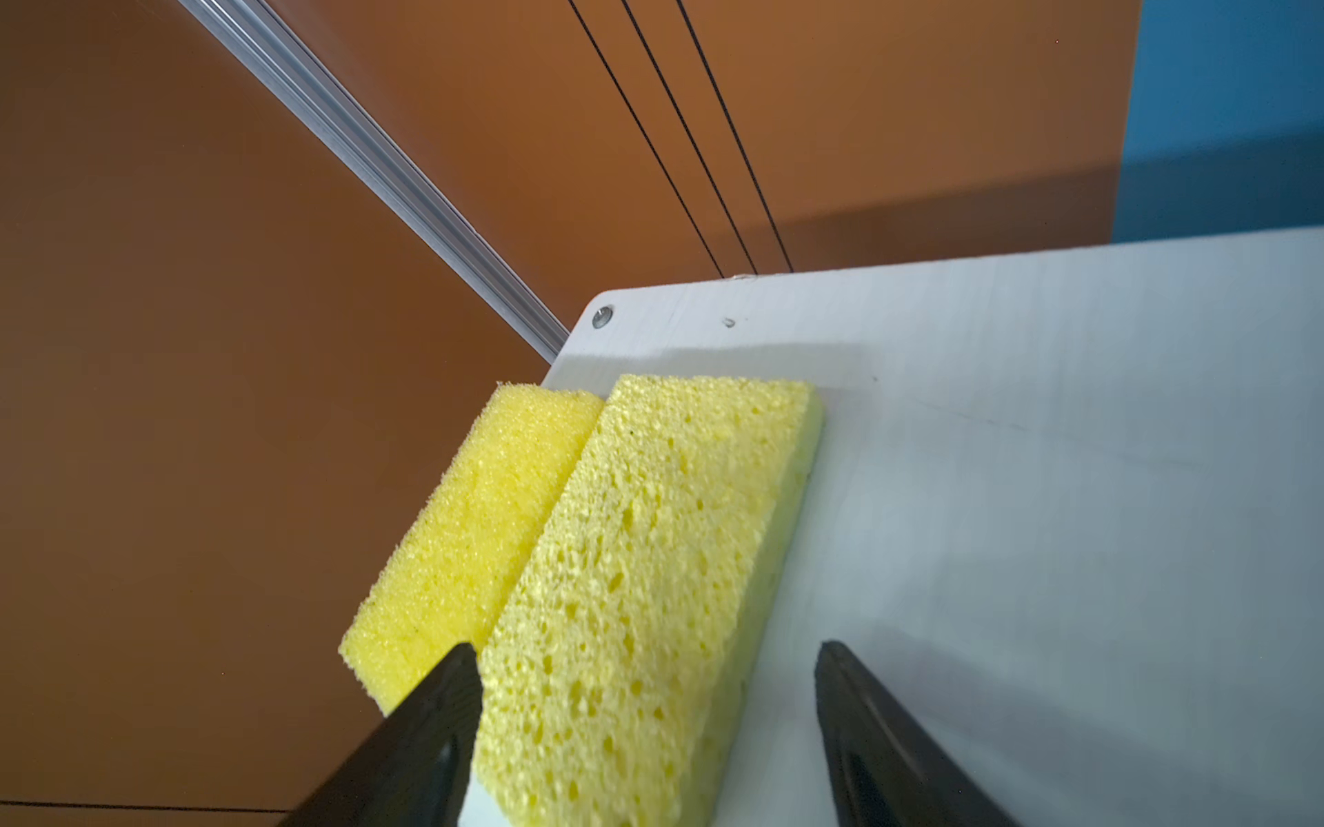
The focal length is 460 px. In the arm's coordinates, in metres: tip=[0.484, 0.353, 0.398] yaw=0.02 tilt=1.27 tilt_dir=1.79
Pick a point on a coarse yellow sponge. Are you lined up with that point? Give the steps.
Coarse yellow sponge: at (645, 573)
Spot straight below the gripper: (676, 682)
Gap right in the image ≈ -0.007 m
Gap up in the image ≈ 0.026 m
Image right, in the arm's axes = (cos(yaw), sin(yaw)) = (cos(0.02), sin(0.02)) = (1.000, 0.020)
Image up, in the arm's axes = (-sin(yaw), cos(yaw)) = (-0.020, 1.000)
Move = gap right × image right + gap up × image up = -0.007 × (1.000, 0.020) + 0.026 × (-0.020, 1.000) = (-0.008, 0.026) m
Target = tip + move = (0.484, 0.353) + (-0.008, 0.026) = (0.476, 0.379) m
Length of the move = √((-0.008)² + 0.026²) = 0.027 m
Lined up (within 0.02 m)? 0.027 ≥ 0.02, so no
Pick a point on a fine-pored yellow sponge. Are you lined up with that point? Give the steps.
Fine-pored yellow sponge: at (473, 529)
Spot straight below the gripper: (676, 682)
Gap right in the image ≈ -0.078 m
Gap up in the image ≈ 0.056 m
Image right, in the arm's axes = (cos(yaw), sin(yaw)) = (cos(0.02), sin(0.02)) = (1.000, 0.020)
Image up, in the arm's axes = (-sin(yaw), cos(yaw)) = (-0.020, 1.000)
Move = gap right × image right + gap up × image up = -0.078 × (1.000, 0.020) + 0.056 × (-0.020, 1.000) = (-0.079, 0.054) m
Target = tip + move = (0.484, 0.353) + (-0.079, 0.054) = (0.405, 0.407) m
Length of the move = √((-0.079)² + 0.054²) = 0.096 m
Lined up (within 0.02 m)? 0.096 ≥ 0.02, so no
